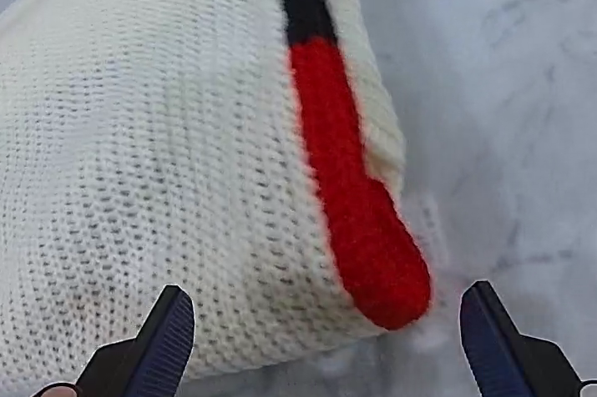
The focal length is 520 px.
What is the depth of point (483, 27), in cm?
19.2
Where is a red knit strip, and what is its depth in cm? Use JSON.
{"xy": [357, 183], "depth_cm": 13.4}
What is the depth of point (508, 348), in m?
0.089
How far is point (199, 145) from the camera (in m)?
0.164
